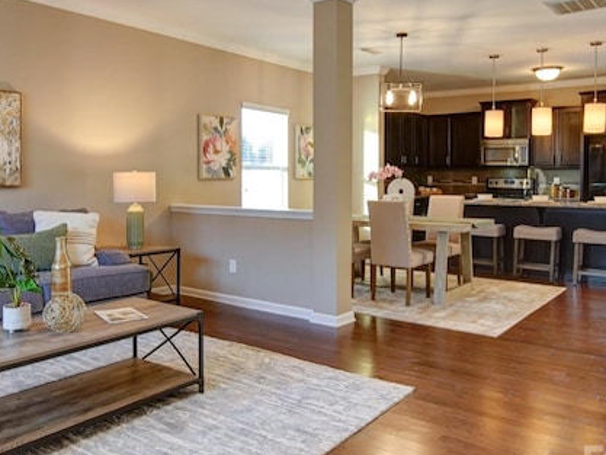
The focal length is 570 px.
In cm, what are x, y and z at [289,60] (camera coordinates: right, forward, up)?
(-17, 739, 219)

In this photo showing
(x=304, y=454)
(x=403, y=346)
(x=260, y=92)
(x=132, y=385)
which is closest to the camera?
(x=304, y=454)

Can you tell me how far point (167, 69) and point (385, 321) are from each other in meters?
3.26

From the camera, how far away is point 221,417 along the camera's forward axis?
291cm

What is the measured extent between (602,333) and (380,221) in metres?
1.97

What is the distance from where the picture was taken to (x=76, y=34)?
4782 mm

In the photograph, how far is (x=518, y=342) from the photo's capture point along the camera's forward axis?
14.3 ft

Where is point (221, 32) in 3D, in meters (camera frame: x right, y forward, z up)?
(-0.86, 5.91, 2.07)

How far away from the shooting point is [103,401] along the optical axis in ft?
9.25

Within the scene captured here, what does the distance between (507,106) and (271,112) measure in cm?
428

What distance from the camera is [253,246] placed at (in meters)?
5.28

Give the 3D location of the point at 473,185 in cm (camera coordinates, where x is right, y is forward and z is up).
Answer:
(291, 1003, 74)

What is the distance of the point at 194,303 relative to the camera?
5.46m

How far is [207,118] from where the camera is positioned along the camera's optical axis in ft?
20.4

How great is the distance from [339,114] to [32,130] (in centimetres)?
251

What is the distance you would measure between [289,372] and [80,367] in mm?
1319

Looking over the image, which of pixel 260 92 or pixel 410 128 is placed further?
pixel 410 128

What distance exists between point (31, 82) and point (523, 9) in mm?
4291

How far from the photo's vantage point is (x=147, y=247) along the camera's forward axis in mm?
5089

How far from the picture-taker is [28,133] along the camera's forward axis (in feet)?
14.8

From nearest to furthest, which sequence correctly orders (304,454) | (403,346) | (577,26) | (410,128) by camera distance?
1. (304,454)
2. (403,346)
3. (577,26)
4. (410,128)

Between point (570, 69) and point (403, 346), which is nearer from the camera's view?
point (403, 346)

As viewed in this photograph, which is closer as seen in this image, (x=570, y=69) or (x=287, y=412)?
(x=287, y=412)
